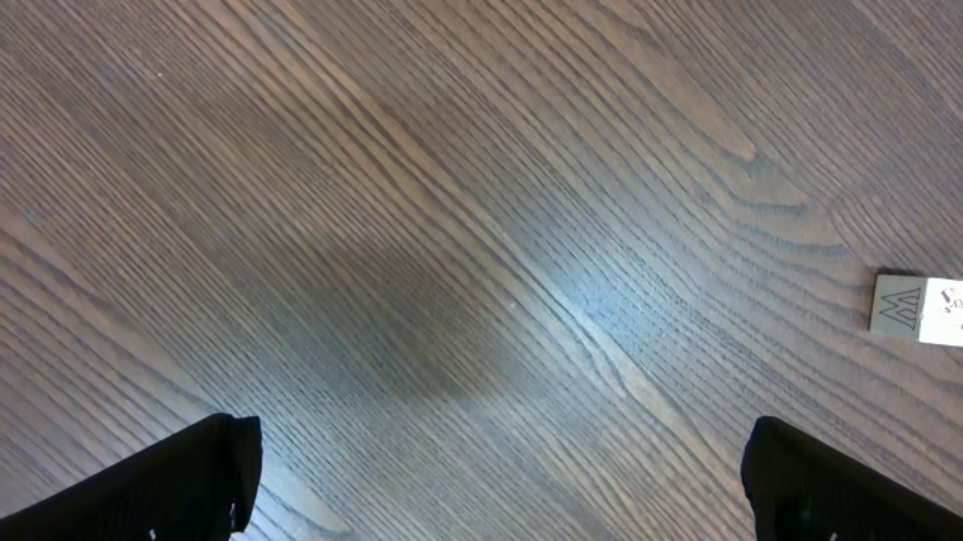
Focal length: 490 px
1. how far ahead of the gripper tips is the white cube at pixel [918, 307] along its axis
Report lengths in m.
0.128 m
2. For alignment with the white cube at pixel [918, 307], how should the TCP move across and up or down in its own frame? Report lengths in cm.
right by 20.6 cm / down by 4.3 cm
